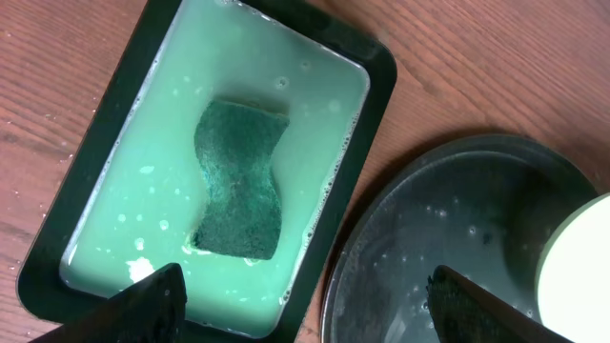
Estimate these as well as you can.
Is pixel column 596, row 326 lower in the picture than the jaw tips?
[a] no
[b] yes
b
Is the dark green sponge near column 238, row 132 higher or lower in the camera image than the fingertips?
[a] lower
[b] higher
b
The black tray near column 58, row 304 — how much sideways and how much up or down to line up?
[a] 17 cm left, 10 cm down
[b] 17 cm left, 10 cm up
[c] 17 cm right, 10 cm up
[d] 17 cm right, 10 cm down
a
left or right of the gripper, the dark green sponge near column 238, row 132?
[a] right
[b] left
b
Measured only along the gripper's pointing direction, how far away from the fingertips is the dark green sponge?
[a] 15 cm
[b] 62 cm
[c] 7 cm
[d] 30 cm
a
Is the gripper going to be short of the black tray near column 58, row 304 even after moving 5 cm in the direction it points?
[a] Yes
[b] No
a
